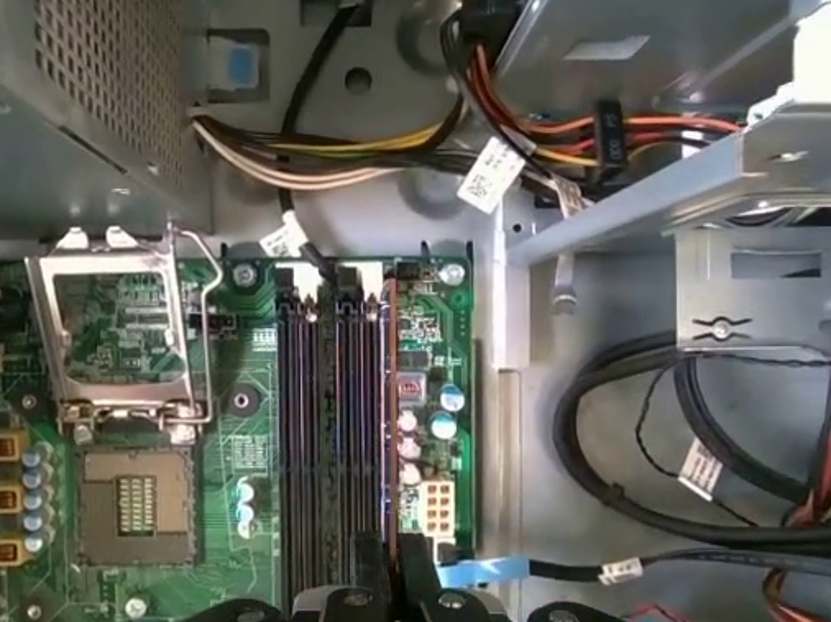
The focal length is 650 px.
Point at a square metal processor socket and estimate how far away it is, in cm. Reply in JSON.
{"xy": [132, 509], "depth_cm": 22.7}
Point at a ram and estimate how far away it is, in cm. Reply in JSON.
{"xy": [386, 427], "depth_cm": 21.9}
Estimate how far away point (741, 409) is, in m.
0.24
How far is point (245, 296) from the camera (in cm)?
22.6
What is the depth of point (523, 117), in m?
0.21
